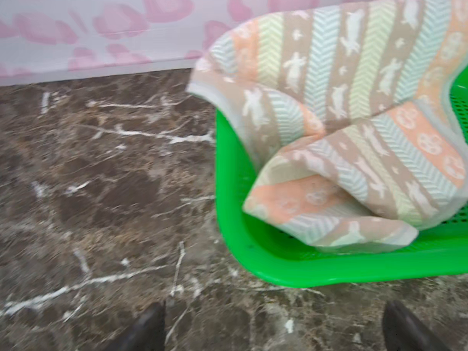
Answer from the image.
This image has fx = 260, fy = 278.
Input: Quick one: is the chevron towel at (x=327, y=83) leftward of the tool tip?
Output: no
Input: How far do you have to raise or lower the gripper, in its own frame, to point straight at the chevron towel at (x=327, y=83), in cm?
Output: Shift 3.0 cm up.
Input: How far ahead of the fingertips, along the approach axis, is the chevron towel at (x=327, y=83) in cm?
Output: 27.4 cm or so.
